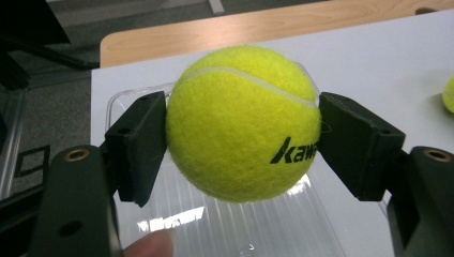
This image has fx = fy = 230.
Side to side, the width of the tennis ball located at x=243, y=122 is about 5.4 centimeters.
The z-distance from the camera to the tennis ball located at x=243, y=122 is 6.6 centimeters.
